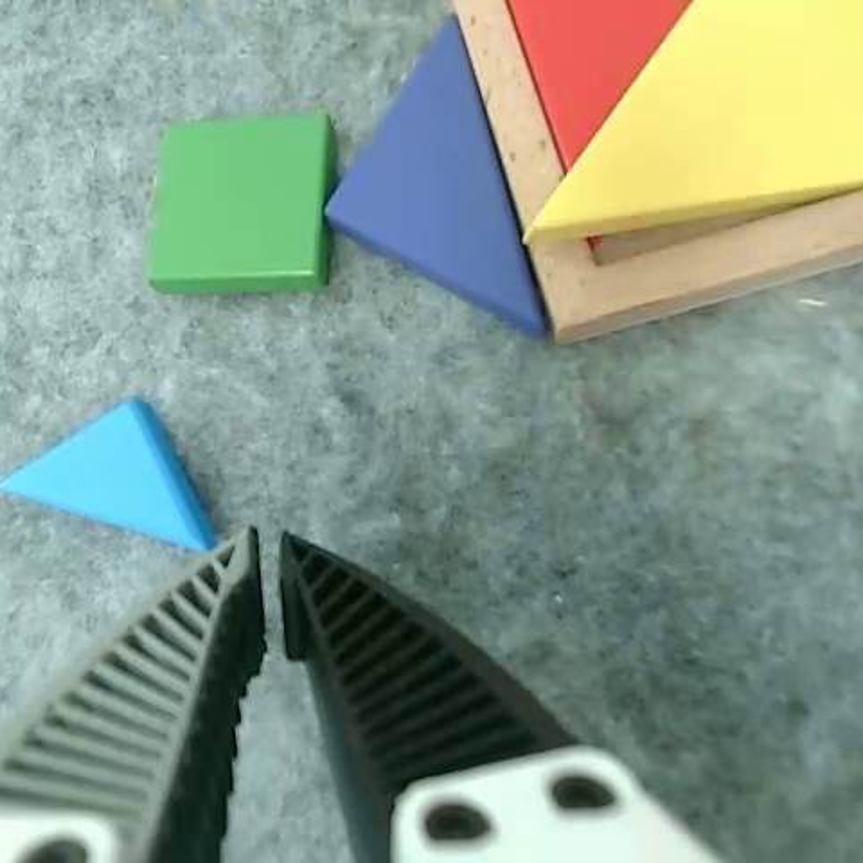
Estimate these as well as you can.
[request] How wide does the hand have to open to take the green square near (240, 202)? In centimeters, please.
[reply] about 4.0 centimeters
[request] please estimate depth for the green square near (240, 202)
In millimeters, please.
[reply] about 175 millimeters
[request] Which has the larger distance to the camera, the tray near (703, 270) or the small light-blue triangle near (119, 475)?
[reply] the small light-blue triangle
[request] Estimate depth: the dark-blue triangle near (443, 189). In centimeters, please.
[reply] about 16.4 centimeters
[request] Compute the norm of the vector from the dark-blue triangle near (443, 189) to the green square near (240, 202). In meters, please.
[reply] about 0.043 meters
